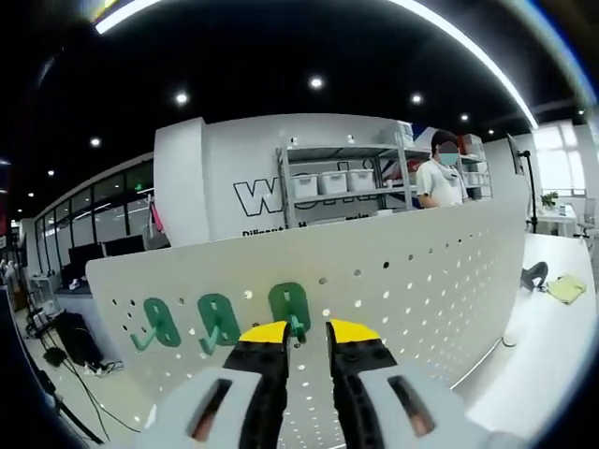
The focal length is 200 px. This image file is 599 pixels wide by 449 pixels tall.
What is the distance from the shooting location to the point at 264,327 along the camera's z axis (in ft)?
0.321

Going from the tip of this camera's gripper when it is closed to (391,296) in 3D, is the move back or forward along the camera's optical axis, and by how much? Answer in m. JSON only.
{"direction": "forward", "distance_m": 0.022}

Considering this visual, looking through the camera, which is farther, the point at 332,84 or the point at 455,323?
the point at 332,84

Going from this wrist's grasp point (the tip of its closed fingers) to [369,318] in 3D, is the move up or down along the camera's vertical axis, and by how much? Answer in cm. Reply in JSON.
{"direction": "down", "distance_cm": 2.2}

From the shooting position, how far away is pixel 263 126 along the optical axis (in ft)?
8.021

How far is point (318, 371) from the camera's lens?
140 mm

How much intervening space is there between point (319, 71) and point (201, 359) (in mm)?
2799

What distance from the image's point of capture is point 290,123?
252.4cm

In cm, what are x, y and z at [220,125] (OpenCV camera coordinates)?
(-117.7, -144.9, 231.0)

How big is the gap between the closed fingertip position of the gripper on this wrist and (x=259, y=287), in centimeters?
3.0

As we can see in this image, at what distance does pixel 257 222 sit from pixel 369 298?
8.010 feet

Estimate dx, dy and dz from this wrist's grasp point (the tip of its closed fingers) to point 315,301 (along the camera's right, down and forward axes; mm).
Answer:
(11, 1, 9)

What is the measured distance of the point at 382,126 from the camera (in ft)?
9.363

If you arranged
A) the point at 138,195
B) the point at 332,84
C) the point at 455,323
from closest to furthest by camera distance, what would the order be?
the point at 455,323
the point at 332,84
the point at 138,195

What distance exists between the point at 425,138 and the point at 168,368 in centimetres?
426.0

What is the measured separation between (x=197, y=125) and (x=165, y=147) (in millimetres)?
514

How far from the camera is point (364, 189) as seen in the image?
7.080ft

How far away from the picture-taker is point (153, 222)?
6.062 feet

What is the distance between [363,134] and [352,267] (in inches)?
125.33

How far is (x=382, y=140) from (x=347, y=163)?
0.745m

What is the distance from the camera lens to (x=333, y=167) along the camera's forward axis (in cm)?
266.3

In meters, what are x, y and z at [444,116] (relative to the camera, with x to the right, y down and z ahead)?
(2.871, -2.325, 2.803)

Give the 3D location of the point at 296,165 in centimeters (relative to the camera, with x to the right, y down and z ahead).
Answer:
(-11.2, -85.7, 253.8)

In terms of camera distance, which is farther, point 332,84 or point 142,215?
point 142,215

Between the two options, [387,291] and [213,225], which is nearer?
[387,291]

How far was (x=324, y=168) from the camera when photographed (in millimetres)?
2636

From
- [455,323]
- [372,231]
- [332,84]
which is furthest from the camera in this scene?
[332,84]
